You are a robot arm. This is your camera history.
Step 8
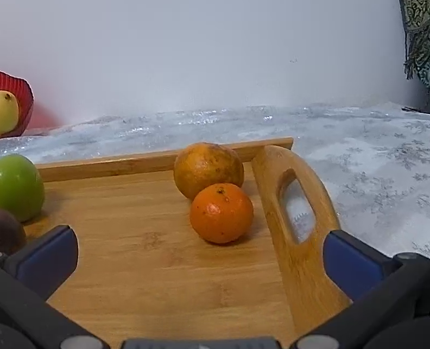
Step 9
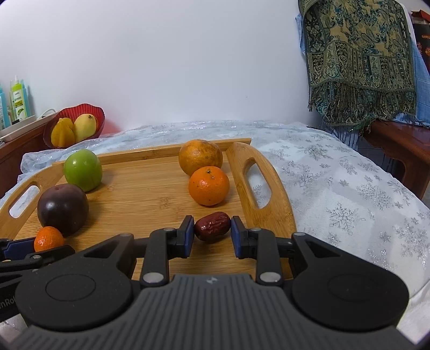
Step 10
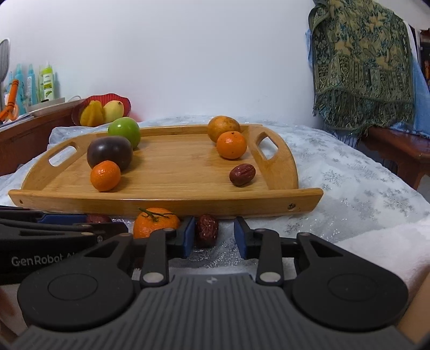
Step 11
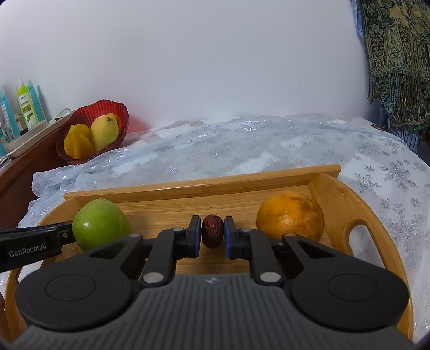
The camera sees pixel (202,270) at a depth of 15.2 centimeters.
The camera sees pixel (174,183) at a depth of 22.9 centimeters.
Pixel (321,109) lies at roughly 51.4 centimeters from the camera.
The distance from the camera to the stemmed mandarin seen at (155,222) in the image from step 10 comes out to 14.3 centimeters.
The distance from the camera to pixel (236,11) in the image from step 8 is 69.0 centimeters.
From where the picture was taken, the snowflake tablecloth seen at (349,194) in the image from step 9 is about 21.9 centimeters away.
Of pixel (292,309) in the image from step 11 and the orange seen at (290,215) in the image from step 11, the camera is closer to pixel (292,309) in the image from step 11.
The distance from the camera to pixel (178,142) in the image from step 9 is 42.8 centimeters.
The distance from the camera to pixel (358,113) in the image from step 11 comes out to 49.9 centimeters.
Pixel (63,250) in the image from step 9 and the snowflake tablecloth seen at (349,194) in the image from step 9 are 32.6 centimeters apart.
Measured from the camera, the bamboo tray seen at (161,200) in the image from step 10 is 16.4 centimeters away.
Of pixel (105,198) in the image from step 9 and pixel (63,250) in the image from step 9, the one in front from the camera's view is pixel (63,250) in the image from step 9.
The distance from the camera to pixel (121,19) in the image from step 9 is 48.6 centimeters.
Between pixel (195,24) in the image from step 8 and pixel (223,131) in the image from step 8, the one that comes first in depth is pixel (223,131) in the image from step 8.
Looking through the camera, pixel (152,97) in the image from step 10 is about 72.1 centimeters away.
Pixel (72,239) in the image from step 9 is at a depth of 16.7 centimeters.
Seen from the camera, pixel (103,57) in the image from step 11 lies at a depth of 47.3 centimeters.
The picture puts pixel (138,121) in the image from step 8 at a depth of 62.4 centimeters.
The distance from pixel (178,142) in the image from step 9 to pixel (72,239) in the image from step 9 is 30.4 centimeters.
